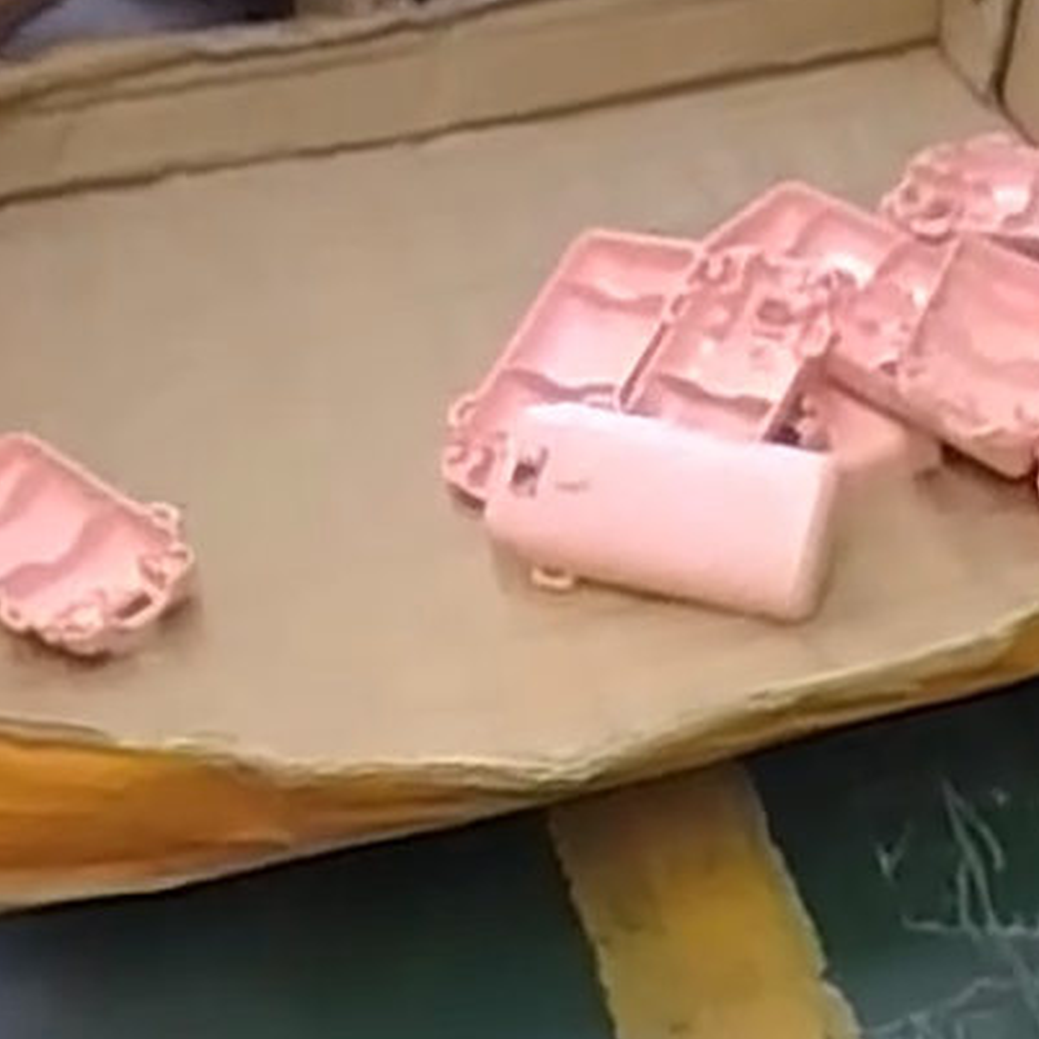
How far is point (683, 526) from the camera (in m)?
0.522
